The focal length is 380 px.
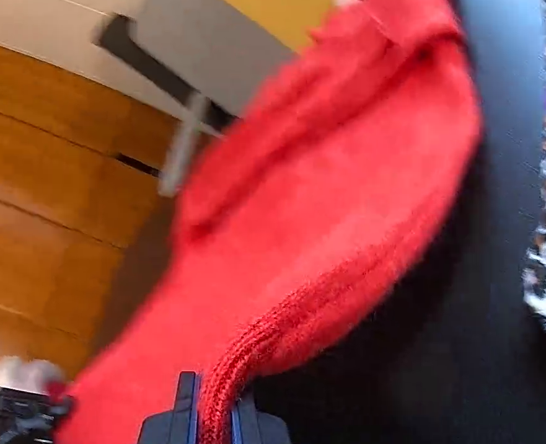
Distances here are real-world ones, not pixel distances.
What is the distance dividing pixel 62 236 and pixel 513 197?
1447 millimetres

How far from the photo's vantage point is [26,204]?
1.230 meters

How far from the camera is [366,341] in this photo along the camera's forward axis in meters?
0.201

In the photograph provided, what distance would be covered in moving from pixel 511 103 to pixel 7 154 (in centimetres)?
159.9

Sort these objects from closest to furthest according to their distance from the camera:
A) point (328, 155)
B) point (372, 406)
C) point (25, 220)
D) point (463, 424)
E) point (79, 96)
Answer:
1. point (463, 424)
2. point (372, 406)
3. point (328, 155)
4. point (25, 220)
5. point (79, 96)

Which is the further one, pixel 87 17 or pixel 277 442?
pixel 87 17

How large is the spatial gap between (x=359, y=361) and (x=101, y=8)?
160.6 cm

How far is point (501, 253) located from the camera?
15.4cm

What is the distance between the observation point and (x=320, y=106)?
1.052ft

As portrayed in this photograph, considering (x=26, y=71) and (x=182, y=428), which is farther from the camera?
(x=26, y=71)

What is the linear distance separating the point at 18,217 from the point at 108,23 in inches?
33.04

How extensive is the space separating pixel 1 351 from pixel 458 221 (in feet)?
4.511

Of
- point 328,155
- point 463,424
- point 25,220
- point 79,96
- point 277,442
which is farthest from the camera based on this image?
point 79,96

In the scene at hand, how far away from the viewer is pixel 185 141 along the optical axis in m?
1.197

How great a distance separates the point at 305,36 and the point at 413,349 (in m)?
1.037

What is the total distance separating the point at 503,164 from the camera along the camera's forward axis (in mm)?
172

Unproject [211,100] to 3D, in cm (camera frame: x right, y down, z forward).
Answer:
(-21.5, -45.6, 135.1)

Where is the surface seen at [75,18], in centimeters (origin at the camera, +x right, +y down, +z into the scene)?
(-78.1, -90.9, 129.3)

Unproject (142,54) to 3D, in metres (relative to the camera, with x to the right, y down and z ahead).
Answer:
(-0.468, -0.660, 1.297)

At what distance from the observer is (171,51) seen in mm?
1214

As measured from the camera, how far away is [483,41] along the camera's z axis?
21.4 centimetres

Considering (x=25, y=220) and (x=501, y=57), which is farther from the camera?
(x=25, y=220)

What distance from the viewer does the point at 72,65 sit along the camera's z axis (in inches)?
59.34
